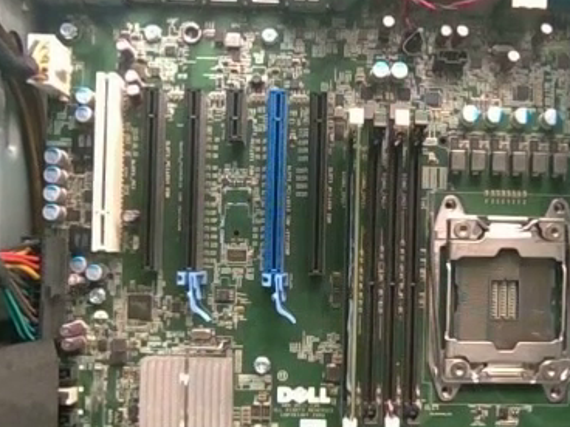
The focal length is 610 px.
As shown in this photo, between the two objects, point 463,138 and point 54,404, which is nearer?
point 54,404

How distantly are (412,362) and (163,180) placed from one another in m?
0.155

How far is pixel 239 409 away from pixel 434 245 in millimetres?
129

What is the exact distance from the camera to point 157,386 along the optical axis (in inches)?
11.80

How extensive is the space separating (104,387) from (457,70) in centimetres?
24.1

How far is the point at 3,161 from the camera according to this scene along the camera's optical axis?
297 mm

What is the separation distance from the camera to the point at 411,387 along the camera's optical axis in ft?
0.972

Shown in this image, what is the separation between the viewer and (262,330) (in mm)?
307

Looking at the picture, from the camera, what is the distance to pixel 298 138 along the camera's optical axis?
31.4 cm

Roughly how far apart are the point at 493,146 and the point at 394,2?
0.291 ft

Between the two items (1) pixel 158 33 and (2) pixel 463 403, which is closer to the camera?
(2) pixel 463 403

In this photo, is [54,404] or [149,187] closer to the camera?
[54,404]

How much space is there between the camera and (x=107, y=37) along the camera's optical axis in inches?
12.74

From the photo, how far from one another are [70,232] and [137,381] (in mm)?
81

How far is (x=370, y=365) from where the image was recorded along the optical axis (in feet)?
0.981

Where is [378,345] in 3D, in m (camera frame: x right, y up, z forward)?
(0.047, -0.067, 0.300)

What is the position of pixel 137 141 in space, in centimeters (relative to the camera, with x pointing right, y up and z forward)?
(-7.3, 3.6, 31.8)

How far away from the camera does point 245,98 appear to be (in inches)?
12.18

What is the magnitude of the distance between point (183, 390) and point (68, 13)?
198 mm

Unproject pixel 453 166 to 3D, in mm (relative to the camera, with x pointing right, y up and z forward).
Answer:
(84, 24, 303)

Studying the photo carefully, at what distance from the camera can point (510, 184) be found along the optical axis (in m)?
0.305
